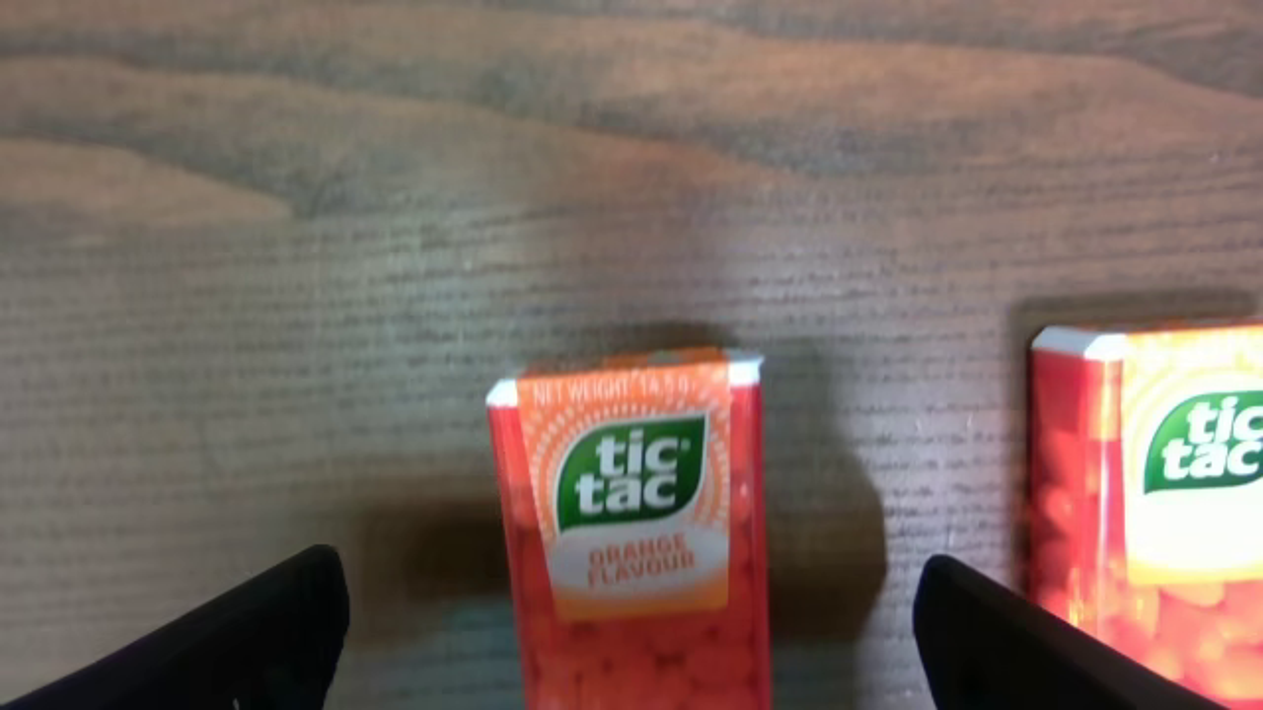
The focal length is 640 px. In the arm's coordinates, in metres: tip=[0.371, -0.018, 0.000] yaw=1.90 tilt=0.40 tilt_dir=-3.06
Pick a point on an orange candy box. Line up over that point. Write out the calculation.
Orange candy box: at (632, 533)
Where the gripper would land: (619, 593)
Offset right in the image: about 0.001 m
Offset up in the image: about 0.012 m
Image right, in the arm's axes = (cos(yaw), sin(yaw)) = (cos(1.90), sin(1.90)) = (-0.323, 0.946)
Image up, in the arm's axes = (-sin(yaw), cos(yaw)) = (-0.946, -0.323)
Move = offset right * image right + offset up * image up = 0.001 * (-0.323, 0.946) + 0.012 * (-0.946, -0.323) = (-0.012, -0.003) m
Goal = tip + move = (0.371, -0.018) + (-0.012, -0.003) = (0.359, -0.021) m
Length of the move = sqrt((-0.012)^2 + (-0.003)^2) = 0.012 m
Lined up before the move (within 0.02 m)? 0.012 < 0.02, so yes
